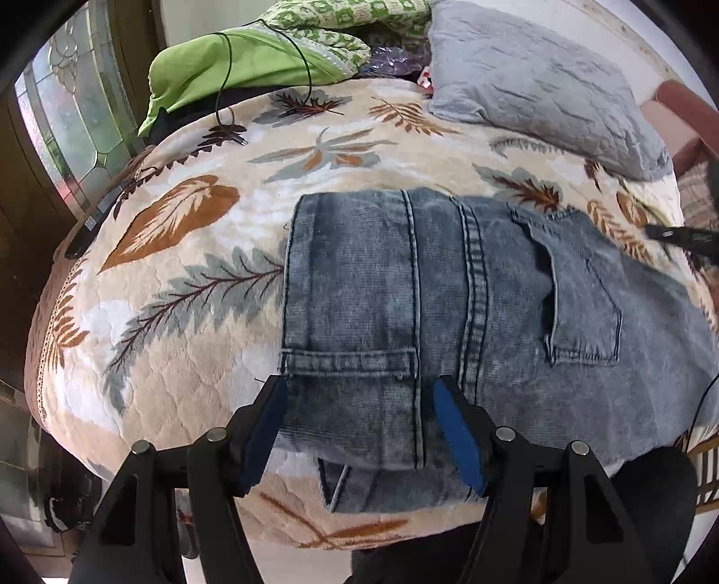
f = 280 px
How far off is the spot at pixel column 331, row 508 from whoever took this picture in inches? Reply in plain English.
Along the camera's viewing axis, the spot at pixel column 331, row 508 is 4.1 inches out.
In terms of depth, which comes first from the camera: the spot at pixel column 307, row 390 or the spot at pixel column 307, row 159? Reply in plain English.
Comparing how far the spot at pixel column 307, row 390 and the spot at pixel column 307, row 159 are from the camera, the nearer is the spot at pixel column 307, row 390.
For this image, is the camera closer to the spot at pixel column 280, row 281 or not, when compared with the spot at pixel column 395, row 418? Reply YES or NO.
NO.
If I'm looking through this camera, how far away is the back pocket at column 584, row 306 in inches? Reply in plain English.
The camera is separated from the back pocket at column 584, row 306 by 5.5 inches.
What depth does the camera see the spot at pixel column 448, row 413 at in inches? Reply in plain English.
Relative to the camera, the spot at pixel column 448, row 413 sits at a depth of 3.7 inches.
